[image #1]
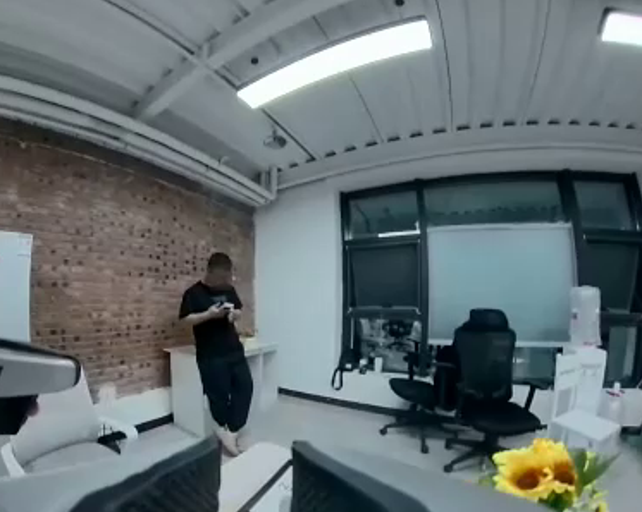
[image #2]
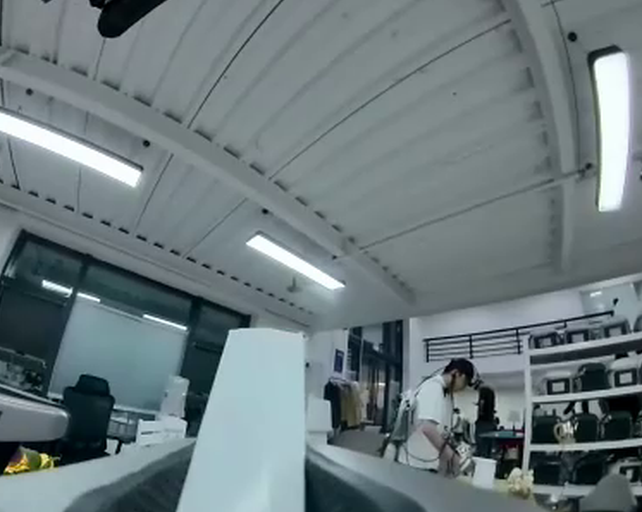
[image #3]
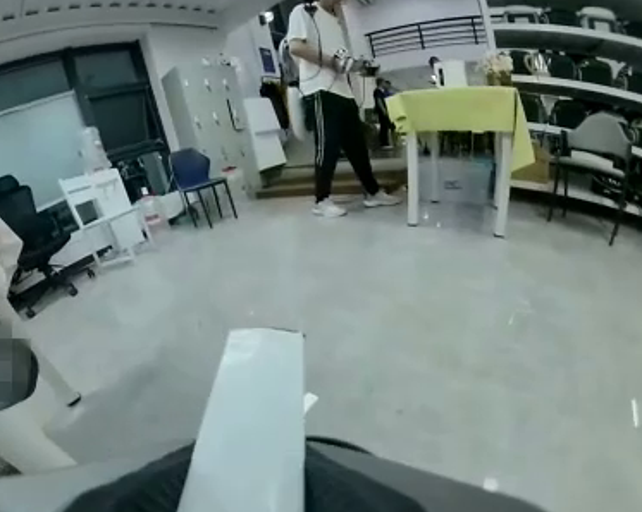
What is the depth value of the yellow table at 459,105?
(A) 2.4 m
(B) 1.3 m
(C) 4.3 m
B
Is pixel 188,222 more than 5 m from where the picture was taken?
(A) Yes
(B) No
B
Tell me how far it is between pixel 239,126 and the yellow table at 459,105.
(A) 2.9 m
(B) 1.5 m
A
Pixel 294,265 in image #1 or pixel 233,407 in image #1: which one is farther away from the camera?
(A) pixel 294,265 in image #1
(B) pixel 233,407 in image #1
A
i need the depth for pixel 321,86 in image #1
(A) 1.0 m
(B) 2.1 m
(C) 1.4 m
B
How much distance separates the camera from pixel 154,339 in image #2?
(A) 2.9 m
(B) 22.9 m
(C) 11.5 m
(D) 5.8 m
A
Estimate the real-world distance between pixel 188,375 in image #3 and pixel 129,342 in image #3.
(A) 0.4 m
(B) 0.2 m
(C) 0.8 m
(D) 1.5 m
A
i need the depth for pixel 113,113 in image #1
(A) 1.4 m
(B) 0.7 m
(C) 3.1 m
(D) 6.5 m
A
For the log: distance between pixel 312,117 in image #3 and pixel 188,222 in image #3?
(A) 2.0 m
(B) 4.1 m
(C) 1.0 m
A
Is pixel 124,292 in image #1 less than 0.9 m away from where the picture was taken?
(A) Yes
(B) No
B
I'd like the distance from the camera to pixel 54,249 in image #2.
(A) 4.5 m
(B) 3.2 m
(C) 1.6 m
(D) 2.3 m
D
